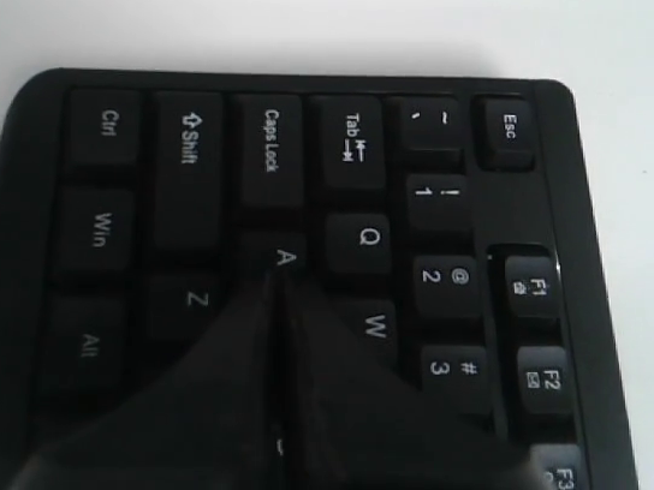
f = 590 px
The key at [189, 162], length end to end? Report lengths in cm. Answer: 3.9 centimeters.
